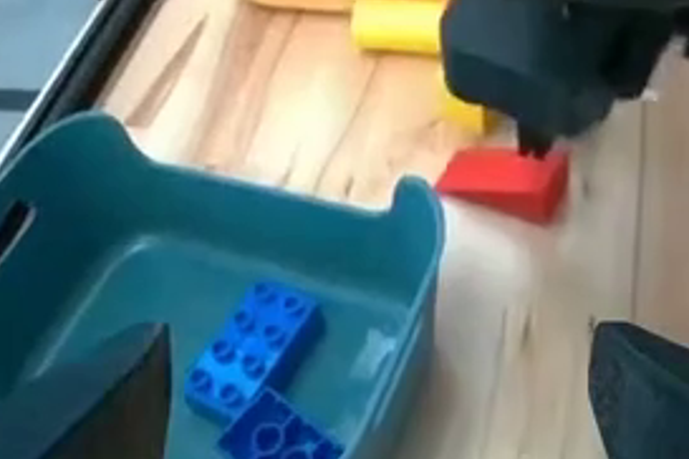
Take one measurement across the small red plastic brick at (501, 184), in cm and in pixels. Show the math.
True span ≈ 3.3 cm
Edge pixels: (500, 214), (503, 148)
Span in the image = √((503 - 500)² + (214 - 148)²) = 66 px
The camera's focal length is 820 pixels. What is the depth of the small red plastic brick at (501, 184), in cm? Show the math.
Depth = focal length · true span / span in the image = 820 · 3.3 / 66 = 41.0 cm
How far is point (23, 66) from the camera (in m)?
2.13
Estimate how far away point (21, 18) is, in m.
2.28
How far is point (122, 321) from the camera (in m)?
0.41
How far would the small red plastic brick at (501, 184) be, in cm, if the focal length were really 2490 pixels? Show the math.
Depth = focal length · true span / span in the image = 2490 · 3.3 / 66 = 124.5 cm
